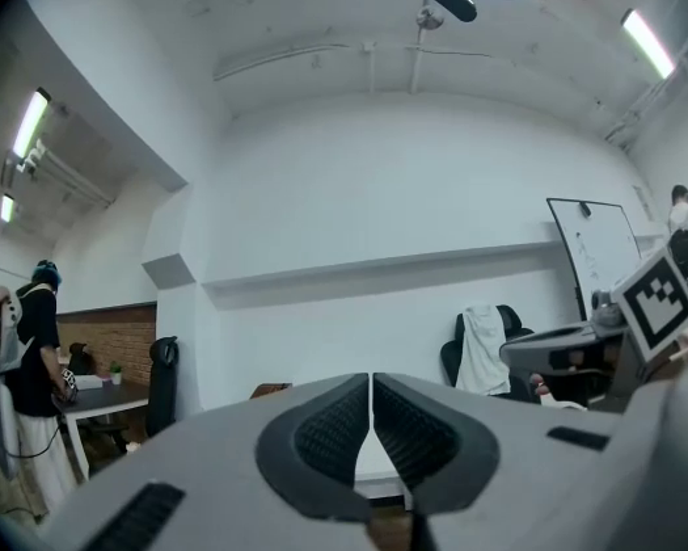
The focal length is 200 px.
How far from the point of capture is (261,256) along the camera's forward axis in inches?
42.62

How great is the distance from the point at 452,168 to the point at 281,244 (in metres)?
1.173

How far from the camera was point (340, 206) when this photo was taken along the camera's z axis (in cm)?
109.2

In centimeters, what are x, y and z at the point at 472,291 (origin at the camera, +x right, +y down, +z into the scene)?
(75.6, 10.0, 102.2)

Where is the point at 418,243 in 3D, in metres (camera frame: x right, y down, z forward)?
(0.389, -0.169, 0.976)

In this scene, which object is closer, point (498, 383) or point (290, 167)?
point (498, 383)

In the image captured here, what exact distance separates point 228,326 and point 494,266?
1.736 metres

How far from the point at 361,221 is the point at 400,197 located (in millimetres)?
276

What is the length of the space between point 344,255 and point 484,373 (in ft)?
2.985

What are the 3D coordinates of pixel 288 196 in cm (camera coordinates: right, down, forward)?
(-34.6, -48.8, 116.3)

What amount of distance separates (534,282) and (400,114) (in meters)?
1.594

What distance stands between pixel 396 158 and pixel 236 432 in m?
1.410

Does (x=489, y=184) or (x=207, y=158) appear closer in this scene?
(x=489, y=184)

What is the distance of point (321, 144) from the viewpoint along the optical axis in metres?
1.250

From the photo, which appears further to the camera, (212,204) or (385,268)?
(212,204)

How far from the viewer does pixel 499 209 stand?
0.959 metres

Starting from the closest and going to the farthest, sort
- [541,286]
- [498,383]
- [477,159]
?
[498,383]
[541,286]
[477,159]

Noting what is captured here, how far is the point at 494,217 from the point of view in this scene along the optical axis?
95.1cm

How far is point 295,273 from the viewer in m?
1.104

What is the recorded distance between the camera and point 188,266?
1018 millimetres

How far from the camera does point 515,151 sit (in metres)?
1.054

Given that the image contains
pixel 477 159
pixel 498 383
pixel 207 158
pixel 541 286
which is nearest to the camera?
pixel 498 383

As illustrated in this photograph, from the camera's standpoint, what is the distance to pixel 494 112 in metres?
1.189
